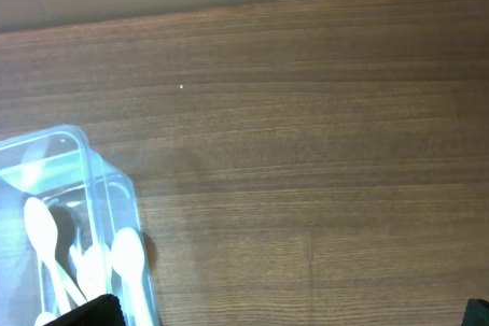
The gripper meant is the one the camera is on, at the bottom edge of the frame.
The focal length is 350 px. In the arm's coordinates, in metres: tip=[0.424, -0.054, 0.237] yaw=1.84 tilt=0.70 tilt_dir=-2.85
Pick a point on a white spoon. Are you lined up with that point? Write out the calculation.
White spoon: at (126, 247)
Spot straight below the gripper: (298, 292)
Gap right in the picture ≈ -0.169 m
Gap up in the picture ≈ 0.039 m
Picture right, in the arm's axes = (cos(yaw), sin(yaw)) = (cos(1.84), sin(1.84)) = (-0.266, 0.964)
Picture up, in the arm's axes = (-sin(yaw), cos(yaw)) = (-0.964, -0.266)
Move = gap right · picture right + gap up · picture up = -0.169 · (-0.266, 0.964) + 0.039 · (-0.964, -0.266) = (0.007, -0.173) m
New position = tip + move = (0.424, -0.054) + (0.007, -0.173) = (0.431, -0.227) m
Distance to move = √(0.007² + (-0.173)²) = 0.173 m
Lined up (within 0.02 m)? 0.173 ≥ 0.02, so no
